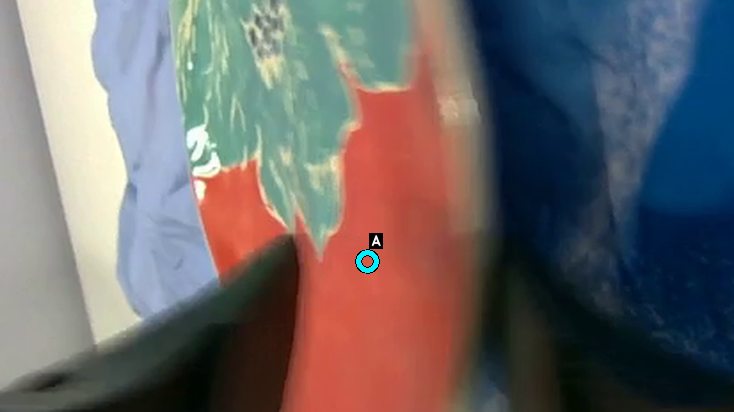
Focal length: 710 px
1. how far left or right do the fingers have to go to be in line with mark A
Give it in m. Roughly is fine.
The left-right offset of mark A with respect to the end effector is 0.01 meters left.
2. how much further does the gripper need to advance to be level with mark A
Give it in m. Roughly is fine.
The fingertips would draw even with mark A after a forward move of 0.02 meters.
